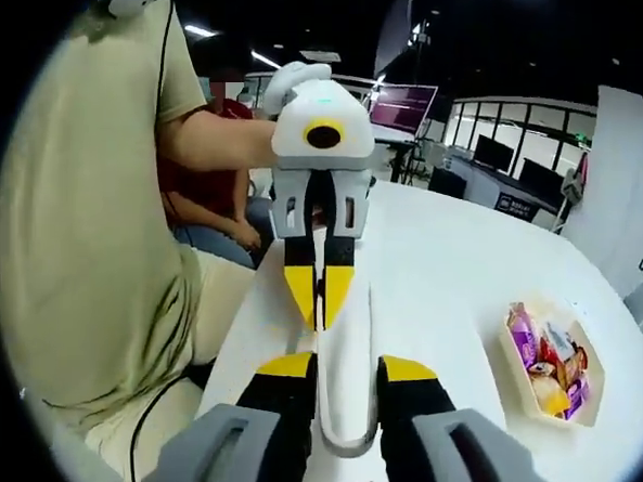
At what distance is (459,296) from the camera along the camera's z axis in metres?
0.25

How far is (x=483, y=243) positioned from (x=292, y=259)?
42.4cm

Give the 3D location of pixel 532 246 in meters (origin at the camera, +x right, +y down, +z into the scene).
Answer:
(0.585, 0.005, 0.434)

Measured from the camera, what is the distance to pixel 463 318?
0.22 metres

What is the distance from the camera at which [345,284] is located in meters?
0.16

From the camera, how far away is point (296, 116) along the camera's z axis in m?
0.12

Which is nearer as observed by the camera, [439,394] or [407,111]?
[439,394]

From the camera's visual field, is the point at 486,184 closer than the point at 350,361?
No

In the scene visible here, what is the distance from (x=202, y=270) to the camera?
353 mm

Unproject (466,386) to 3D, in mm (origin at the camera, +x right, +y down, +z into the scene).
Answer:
(129, 132, 145)

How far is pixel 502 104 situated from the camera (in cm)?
297.2

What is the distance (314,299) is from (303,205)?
0.07 metres

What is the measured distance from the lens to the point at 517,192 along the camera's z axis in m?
1.55

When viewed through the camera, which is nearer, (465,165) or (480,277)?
(480,277)

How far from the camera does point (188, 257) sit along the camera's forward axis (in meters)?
0.34

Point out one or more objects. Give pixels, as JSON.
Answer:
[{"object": "snacks", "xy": [549, 369]}]

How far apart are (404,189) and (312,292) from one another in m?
0.56

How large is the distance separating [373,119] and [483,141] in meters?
2.16
